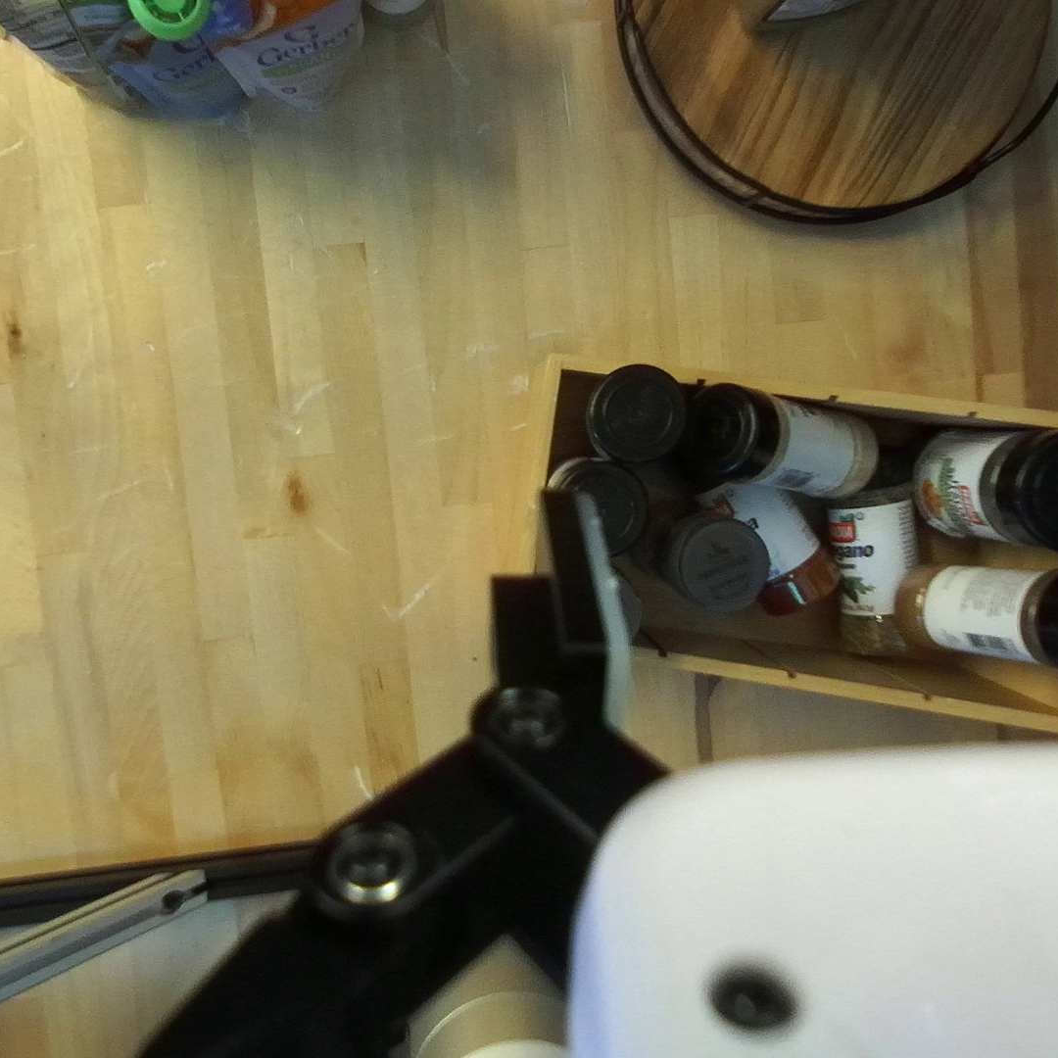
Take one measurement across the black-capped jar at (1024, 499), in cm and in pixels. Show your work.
True size ~ 5.2 cm
Edges: (1024, 430), (1024, 545)
Apparent size = 545 - 430 = 115 px
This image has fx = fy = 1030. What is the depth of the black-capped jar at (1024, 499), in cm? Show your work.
Distance = focal length * true size / apparent size = 1030 * 5.2 / 115 = 46.6 cm
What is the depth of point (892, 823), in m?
0.09
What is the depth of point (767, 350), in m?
0.58
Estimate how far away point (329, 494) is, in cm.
57.4
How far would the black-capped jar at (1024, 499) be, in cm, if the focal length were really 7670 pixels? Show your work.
Distance = focal length * true size / apparent size = 7670 * 5.2 / 115 = 346.8 cm
